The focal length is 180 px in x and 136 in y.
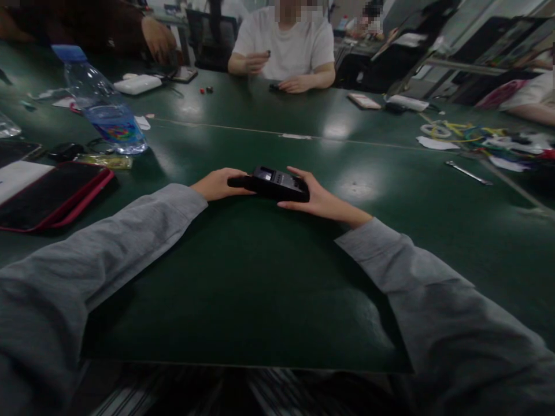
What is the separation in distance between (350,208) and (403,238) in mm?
83

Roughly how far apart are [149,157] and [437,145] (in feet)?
2.84

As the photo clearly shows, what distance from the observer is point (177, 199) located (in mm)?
244

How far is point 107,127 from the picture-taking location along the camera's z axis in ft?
0.97

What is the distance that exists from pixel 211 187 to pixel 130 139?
9.35 inches

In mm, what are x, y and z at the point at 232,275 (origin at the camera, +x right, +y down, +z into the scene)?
(-63, 123, 244)

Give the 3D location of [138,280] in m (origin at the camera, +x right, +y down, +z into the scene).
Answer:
(-0.175, 0.120, 0.205)

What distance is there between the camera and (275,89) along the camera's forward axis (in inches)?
29.61

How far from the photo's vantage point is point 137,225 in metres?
0.21

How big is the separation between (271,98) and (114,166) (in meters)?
0.87

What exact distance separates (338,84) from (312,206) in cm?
262.9

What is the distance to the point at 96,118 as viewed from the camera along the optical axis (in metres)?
0.28

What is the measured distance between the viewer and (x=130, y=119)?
12.08 inches

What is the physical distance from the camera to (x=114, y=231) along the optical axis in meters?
0.19

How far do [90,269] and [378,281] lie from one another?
345 mm

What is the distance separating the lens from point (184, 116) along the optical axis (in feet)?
2.27

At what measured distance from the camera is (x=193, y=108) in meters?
0.70

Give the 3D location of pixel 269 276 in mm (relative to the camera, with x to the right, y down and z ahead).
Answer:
(-12, 126, 253)
